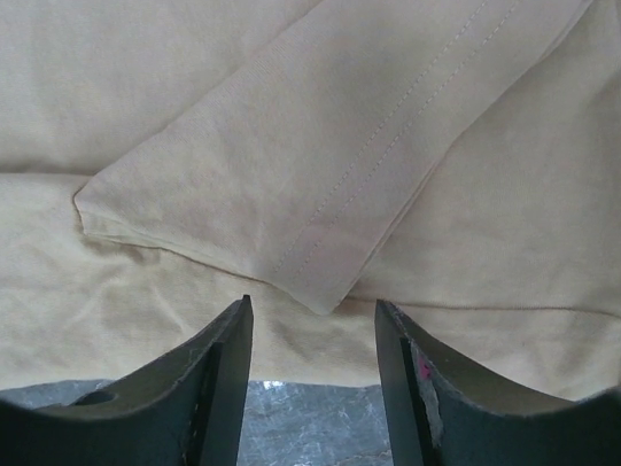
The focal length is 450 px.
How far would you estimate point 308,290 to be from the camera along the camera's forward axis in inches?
6.66

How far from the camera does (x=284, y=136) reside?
6.47 inches

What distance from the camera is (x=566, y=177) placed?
154 mm

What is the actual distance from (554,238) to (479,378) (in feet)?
0.326

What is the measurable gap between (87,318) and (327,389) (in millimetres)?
107

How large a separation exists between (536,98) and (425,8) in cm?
4.8

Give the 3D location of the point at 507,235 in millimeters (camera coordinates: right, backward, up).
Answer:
(72, -161, -1)

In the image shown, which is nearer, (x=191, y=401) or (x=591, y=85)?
(x=191, y=401)

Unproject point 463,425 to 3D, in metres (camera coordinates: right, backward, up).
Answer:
(0.021, -0.059, -0.026)

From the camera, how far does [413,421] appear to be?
8.9 centimetres

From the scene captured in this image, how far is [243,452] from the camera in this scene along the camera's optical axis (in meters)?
0.202

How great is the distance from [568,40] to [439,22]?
0.139ft

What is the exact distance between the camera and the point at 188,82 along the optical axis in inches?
6.50

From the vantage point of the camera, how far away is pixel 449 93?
0.153m

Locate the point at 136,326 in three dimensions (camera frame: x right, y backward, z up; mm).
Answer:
(-74, -189, -40)

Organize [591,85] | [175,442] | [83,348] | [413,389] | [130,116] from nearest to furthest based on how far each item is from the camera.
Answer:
[175,442]
[413,389]
[591,85]
[130,116]
[83,348]

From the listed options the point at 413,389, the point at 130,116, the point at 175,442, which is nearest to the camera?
the point at 175,442

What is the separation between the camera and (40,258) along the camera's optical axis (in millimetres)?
189

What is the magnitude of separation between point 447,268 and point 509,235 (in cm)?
2.5

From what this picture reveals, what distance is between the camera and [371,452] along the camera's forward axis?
0.636ft

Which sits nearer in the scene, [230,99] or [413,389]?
[413,389]

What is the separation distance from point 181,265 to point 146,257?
0.050 feet

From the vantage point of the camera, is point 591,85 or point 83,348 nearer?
point 591,85
